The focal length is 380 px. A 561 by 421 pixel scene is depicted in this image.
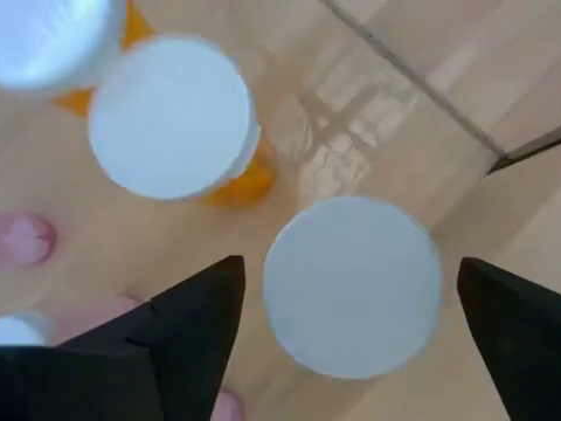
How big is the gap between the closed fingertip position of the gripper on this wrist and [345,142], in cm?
7.6

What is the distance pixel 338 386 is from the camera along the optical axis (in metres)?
0.199

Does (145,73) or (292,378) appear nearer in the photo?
(145,73)

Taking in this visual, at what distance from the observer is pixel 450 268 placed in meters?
0.197

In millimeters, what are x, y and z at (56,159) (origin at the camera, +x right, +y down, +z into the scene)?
(-102, -23, 182)

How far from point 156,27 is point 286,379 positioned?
171mm

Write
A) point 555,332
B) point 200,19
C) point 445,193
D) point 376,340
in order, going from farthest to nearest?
point 200,19 → point 445,193 → point 376,340 → point 555,332

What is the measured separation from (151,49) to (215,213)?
3.08 inches

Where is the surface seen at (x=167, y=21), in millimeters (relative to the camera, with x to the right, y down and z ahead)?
(-52, -88, 183)

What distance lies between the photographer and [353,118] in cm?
16.5

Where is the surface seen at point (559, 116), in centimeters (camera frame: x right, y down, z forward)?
(15.5, -5.3, 19.6)

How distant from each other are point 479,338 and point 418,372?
12.0 centimetres

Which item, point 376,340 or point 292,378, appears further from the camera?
point 292,378

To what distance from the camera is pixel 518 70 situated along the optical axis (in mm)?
201

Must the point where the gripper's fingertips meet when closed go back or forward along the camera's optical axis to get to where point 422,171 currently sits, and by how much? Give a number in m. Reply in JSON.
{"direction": "forward", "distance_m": 0.050}

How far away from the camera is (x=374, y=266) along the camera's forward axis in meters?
0.091

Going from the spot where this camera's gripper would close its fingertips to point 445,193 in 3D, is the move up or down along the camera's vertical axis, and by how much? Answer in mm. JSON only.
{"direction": "up", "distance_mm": 27}

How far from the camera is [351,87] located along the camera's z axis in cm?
16.6

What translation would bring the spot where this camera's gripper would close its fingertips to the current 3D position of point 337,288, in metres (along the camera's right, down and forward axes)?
(-0.007, -0.001, -0.016)

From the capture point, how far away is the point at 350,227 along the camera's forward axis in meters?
0.092

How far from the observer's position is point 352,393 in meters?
0.198

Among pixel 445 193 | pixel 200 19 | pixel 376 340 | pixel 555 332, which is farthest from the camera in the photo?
pixel 200 19

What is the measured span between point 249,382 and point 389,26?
0.662 feet

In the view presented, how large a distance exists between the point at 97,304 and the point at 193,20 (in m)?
0.136

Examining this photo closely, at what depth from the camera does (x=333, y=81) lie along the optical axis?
0.168 meters

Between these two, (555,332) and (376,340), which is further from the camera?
(376,340)

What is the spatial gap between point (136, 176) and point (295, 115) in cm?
8.4
